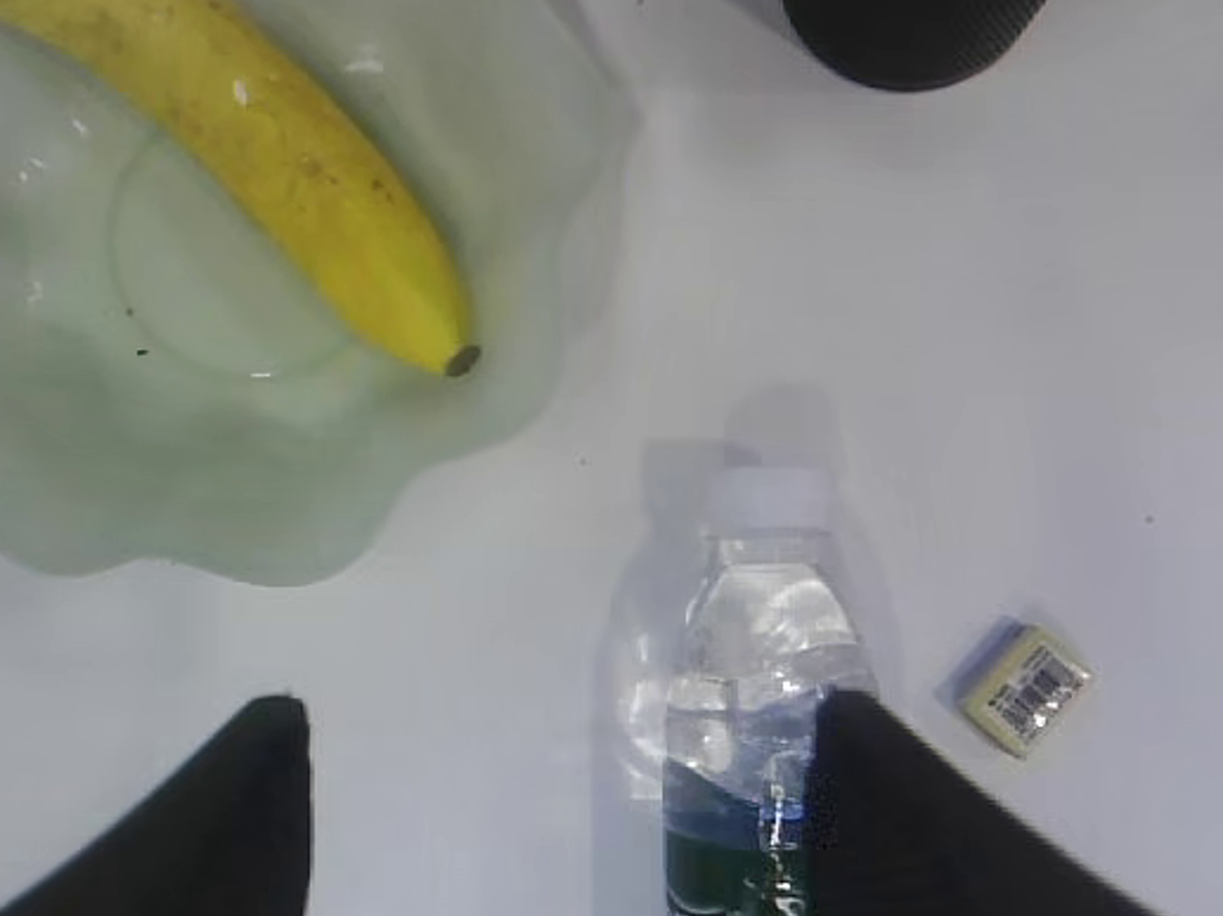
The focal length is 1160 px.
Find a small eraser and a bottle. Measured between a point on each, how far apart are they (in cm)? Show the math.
Small eraser: at (1016, 699), depth ≈ 32.5 cm
Bottle: at (767, 640), depth ≈ 29.7 cm
Difference in the image plane ≈ 7.7 cm
Depth difference = 32.5 - 29.7 = 2.8 cm
Straight-line distance = √(difference in the image plane² + depth difference²) = √(7.7² + 2.8²) = 8.2 cm
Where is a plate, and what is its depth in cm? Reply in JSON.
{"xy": [53, 308], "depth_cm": 35.8}
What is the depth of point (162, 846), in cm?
8.7
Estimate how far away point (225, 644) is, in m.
0.352
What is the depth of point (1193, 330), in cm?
34.3
